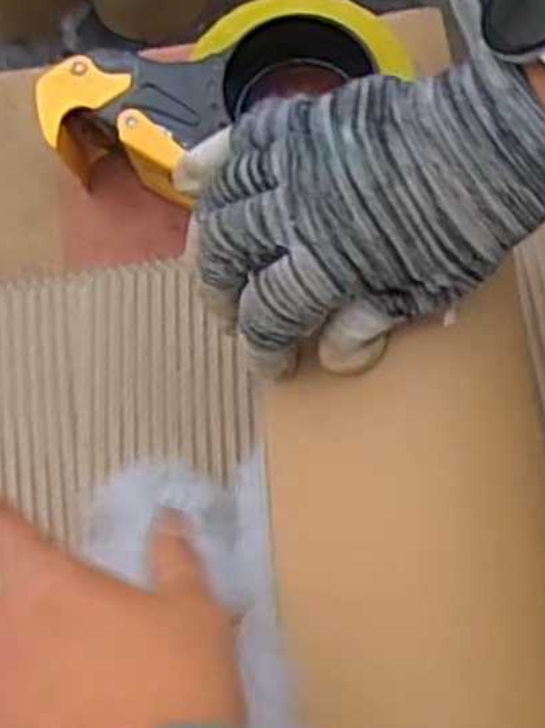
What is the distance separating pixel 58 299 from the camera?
45.2 cm

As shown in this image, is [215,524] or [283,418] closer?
[283,418]

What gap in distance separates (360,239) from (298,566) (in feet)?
0.37

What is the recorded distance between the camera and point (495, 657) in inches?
14.49

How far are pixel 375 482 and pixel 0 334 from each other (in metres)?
0.18

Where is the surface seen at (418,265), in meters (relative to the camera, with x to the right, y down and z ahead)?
(0.045, -0.030, 0.315)

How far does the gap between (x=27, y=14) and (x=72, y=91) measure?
329 millimetres

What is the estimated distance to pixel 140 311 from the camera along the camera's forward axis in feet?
1.47

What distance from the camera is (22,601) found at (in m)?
0.30

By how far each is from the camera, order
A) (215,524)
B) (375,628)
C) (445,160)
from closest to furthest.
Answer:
(445,160)
(375,628)
(215,524)

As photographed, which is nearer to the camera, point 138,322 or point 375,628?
point 375,628

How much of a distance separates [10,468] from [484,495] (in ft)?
0.62

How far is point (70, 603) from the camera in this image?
298 mm

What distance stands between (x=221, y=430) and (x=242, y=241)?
0.12 metres

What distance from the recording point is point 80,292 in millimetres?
453

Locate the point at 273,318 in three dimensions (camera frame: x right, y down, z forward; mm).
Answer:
(0, -15, 321)

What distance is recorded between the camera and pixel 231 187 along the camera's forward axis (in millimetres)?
341

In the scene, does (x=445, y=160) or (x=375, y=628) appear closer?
(x=445, y=160)

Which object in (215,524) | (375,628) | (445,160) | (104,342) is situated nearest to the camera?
(445,160)

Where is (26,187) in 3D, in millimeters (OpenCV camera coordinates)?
(-126, -92, 538)

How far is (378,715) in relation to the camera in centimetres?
34.3

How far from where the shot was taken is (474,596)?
0.37 metres

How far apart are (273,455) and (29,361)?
13.9cm
